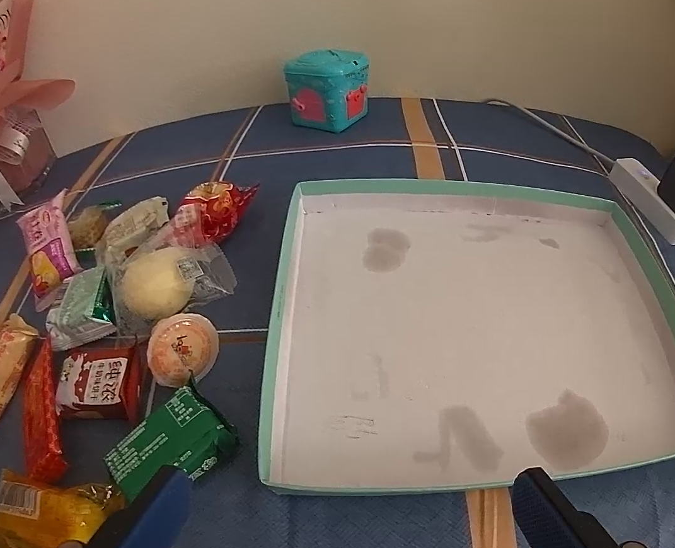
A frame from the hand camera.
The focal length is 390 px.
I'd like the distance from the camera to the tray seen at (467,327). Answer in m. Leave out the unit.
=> 0.238
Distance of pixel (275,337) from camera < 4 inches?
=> no
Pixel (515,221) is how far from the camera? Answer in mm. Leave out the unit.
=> 308
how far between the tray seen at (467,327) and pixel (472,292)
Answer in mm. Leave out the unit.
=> 30
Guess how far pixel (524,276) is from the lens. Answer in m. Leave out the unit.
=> 0.266
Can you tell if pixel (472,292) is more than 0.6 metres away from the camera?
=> no
